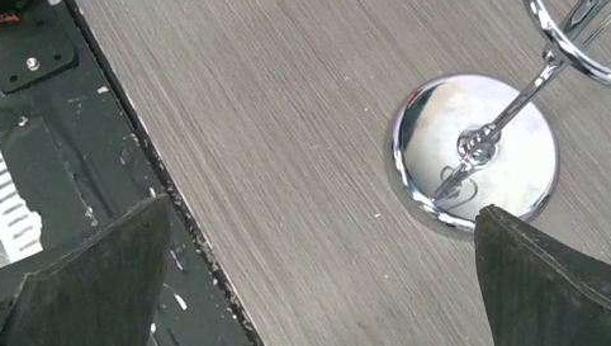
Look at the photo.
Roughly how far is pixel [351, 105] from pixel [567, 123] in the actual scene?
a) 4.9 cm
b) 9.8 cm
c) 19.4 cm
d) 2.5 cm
c
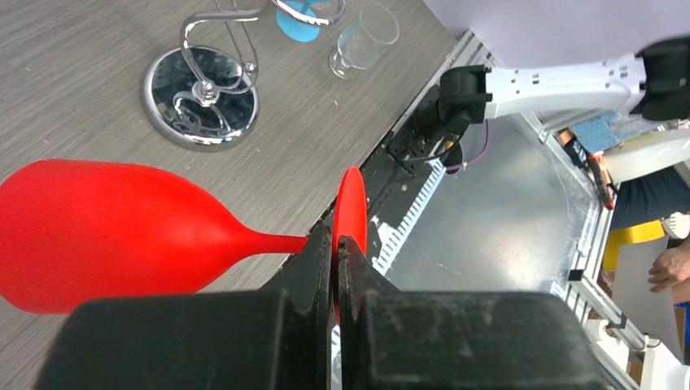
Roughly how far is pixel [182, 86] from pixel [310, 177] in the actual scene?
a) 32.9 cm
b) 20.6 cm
b
